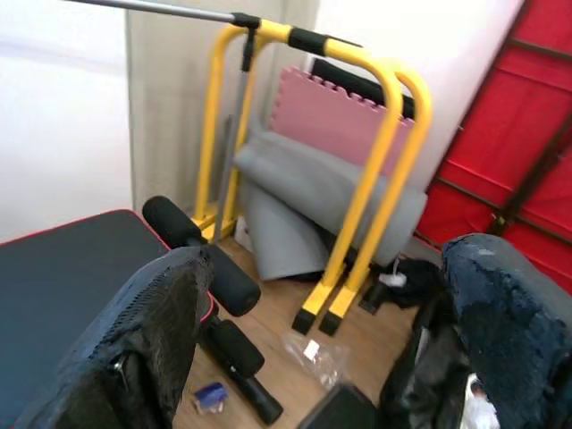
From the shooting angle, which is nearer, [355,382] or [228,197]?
[355,382]

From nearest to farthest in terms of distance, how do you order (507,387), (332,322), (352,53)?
(507,387)
(352,53)
(332,322)

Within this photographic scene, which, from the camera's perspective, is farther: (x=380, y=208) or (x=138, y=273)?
(x=380, y=208)

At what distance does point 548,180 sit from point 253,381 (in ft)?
3.01

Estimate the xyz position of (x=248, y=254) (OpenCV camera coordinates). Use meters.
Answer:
(-0.137, 0.153, 1.287)

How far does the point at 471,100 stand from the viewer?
1004mm

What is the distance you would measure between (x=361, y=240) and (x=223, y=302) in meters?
0.65

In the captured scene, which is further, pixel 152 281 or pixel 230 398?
pixel 230 398

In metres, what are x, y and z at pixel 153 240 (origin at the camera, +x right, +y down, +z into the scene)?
(-0.219, 0.049, 0.594)

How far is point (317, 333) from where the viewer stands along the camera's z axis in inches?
42.29

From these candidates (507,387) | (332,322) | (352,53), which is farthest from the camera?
(332,322)

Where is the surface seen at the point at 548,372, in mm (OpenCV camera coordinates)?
(46, 28, 64)

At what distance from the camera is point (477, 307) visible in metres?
0.08

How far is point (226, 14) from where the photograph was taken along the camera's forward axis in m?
0.73

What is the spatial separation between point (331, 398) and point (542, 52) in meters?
1.00

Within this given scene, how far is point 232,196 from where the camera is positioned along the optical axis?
1267 mm

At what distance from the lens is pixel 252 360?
746 mm

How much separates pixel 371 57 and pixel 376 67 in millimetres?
26

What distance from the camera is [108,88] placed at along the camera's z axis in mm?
833

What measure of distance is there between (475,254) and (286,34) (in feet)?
2.97

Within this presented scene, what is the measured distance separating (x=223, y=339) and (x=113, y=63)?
0.66 meters

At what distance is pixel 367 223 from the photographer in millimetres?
1073

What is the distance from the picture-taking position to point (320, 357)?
0.97 metres
